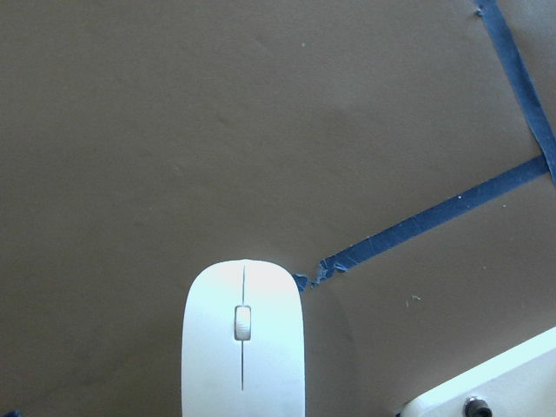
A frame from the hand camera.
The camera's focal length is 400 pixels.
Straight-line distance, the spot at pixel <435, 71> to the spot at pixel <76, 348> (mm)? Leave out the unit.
230
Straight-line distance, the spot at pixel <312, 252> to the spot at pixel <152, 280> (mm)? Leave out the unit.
83
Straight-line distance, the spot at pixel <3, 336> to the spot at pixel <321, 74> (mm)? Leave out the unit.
210
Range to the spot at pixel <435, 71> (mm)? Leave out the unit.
201
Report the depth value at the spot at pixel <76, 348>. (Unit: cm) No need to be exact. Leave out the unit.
21
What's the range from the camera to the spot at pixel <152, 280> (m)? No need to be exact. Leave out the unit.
0.21
